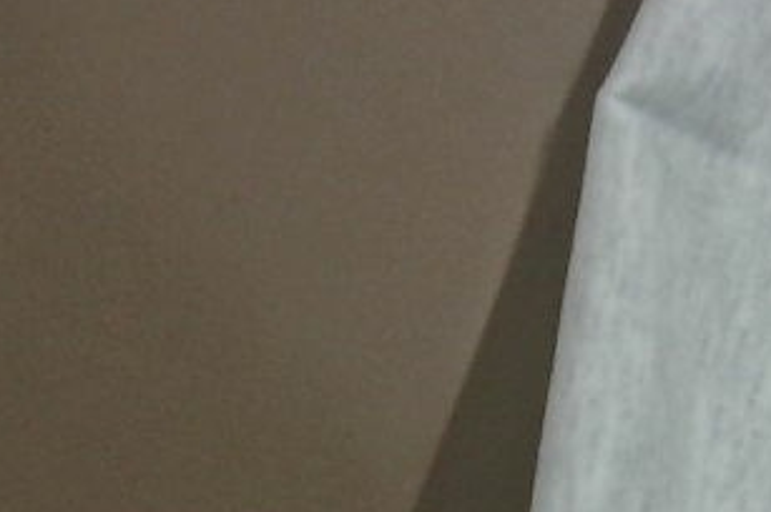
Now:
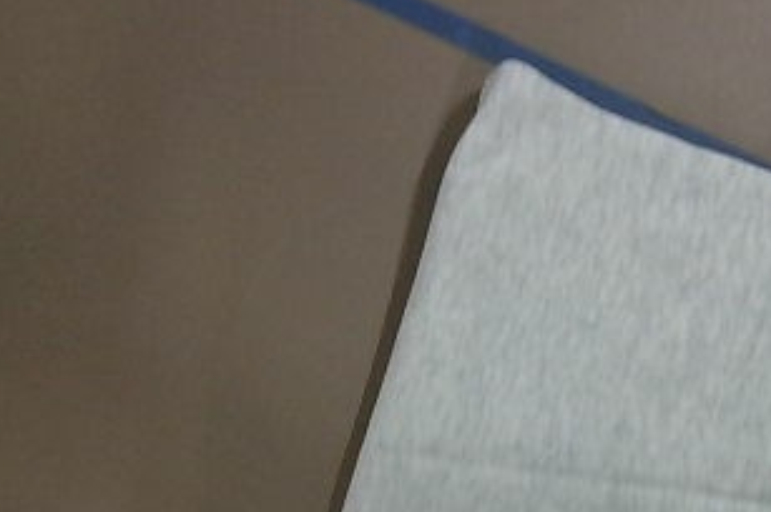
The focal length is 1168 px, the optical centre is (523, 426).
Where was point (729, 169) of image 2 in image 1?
out of view
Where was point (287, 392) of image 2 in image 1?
out of view
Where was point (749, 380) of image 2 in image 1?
out of view
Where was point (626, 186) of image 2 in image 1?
out of view
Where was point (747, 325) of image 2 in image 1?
out of view
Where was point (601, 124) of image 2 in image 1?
out of view
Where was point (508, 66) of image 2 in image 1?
out of view
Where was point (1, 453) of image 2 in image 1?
out of view
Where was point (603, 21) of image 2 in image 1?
out of view
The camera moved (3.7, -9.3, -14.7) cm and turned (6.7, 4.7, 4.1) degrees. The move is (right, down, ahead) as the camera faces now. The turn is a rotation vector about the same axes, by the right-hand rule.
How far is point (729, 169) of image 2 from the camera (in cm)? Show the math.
Match in image 1: out of view, so can't triangulate
Depth: about 38.3 cm
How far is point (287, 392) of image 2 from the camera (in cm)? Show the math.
Match in image 1: out of view, so can't triangulate
Depth: about 34.0 cm
